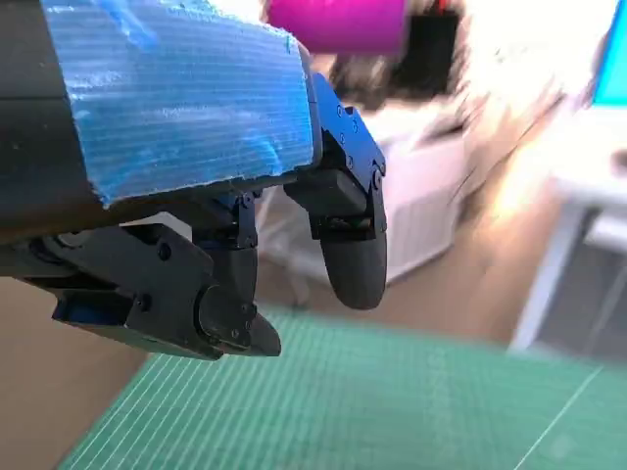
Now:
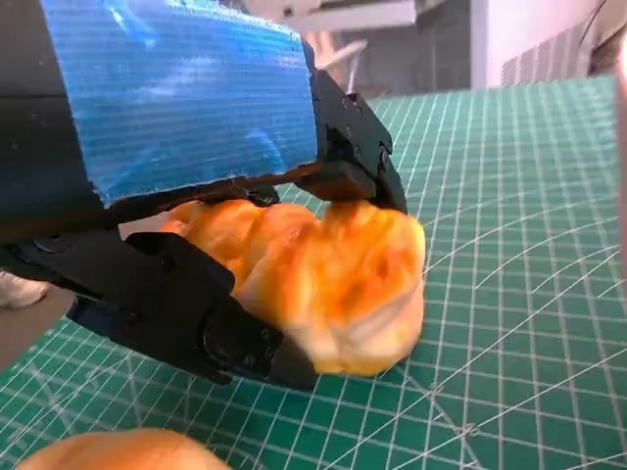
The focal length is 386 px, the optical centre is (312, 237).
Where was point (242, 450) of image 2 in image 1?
out of view
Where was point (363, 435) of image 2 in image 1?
out of view
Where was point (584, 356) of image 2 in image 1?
out of view
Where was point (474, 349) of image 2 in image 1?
out of view
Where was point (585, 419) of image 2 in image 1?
out of view
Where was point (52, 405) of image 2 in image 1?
out of view
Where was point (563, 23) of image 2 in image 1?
[438, 187]
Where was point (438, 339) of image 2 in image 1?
out of view
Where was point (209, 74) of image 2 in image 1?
moved
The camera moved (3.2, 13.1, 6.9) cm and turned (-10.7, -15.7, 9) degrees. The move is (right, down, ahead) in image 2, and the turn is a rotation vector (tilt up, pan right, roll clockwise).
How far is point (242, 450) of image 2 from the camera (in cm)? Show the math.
In image 1: out of view, so can't triangulate
Depth ~ 12.4 cm
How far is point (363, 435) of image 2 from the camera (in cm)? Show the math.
In image 1: out of view, so can't triangulate
Depth ~ 11.9 cm
